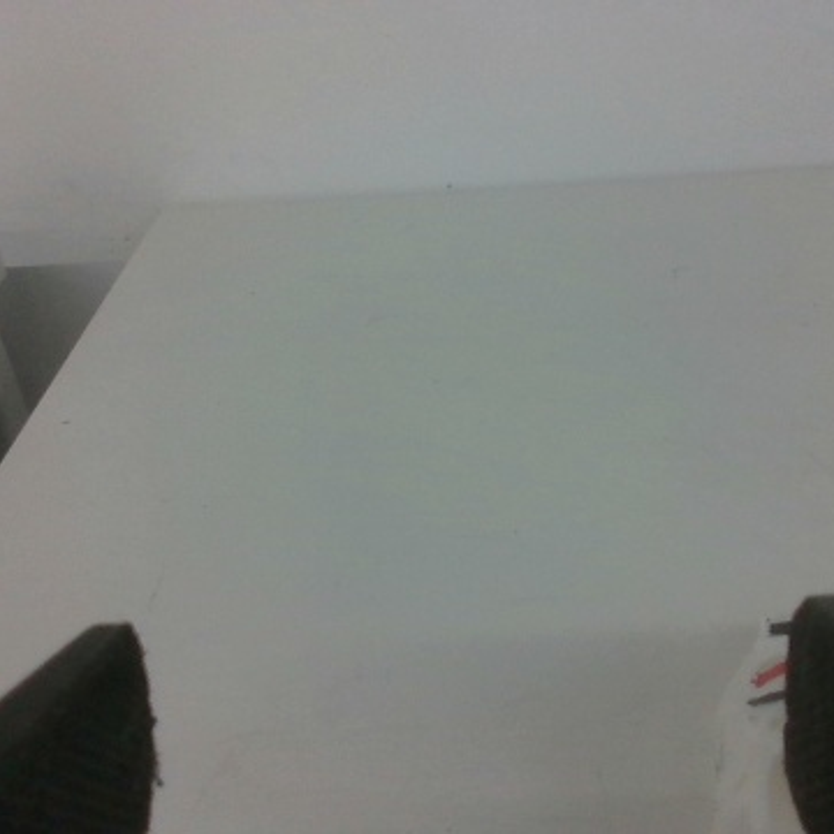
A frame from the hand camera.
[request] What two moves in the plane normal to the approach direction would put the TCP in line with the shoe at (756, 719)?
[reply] I'd say 3.1 inches to the right and 4.3 inches down.
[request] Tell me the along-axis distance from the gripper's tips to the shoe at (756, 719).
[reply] Something like 5.2 inches.
